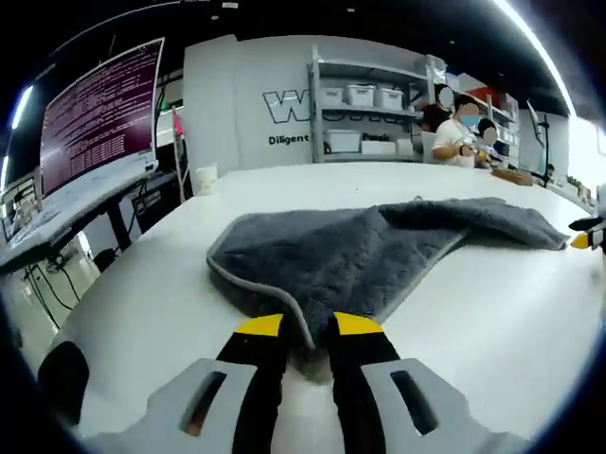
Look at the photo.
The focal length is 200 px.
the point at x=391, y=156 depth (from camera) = 227.7 centimeters
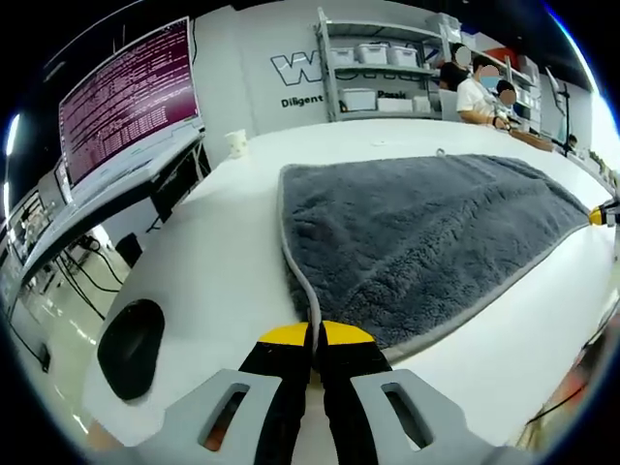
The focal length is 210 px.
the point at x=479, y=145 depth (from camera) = 47.5 centimeters
